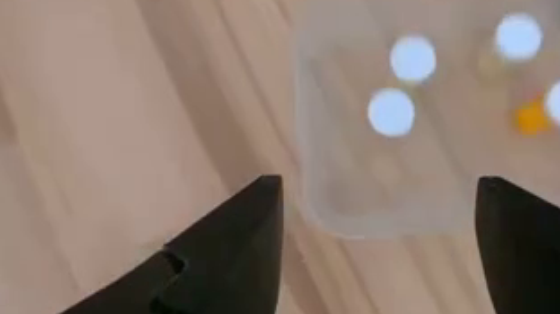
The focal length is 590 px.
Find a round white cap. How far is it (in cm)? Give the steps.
Position in the image: (390, 106)
Edge pixels: (391, 88), (391, 137)
Size in pixels = 137 - 88 = 49 px
Real size ≈ 2.7 cm
Depth = focal length × real size / size in pixels = 590 × 2.7 / 49 = 32.5 cm
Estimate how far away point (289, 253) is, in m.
0.38
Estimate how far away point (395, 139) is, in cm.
39.3
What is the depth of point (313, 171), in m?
0.39
